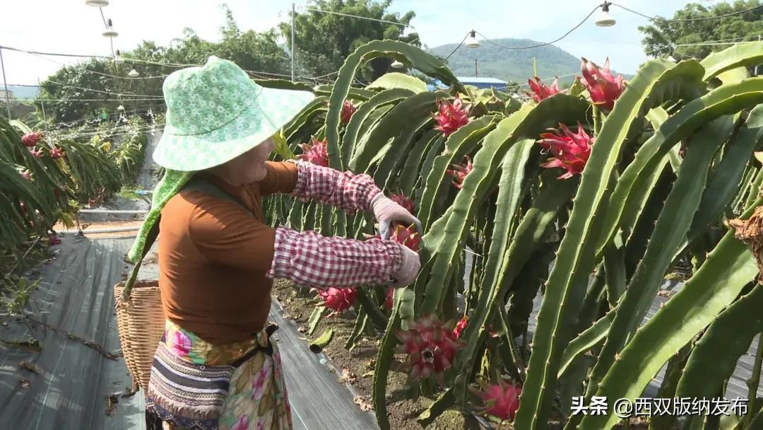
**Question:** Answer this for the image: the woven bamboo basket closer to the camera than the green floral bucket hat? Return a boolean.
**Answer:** False

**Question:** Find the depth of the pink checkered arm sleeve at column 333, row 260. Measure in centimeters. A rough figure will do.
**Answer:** 133

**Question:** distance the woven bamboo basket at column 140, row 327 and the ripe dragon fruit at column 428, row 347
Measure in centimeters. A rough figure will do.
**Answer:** 85

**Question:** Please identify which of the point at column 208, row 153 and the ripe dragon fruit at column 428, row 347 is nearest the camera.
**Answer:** point at column 208, row 153

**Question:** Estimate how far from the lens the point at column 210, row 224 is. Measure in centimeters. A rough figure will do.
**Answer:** 133

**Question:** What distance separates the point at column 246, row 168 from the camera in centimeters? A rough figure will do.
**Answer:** 144

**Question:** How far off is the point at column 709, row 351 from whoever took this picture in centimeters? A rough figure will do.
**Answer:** 126

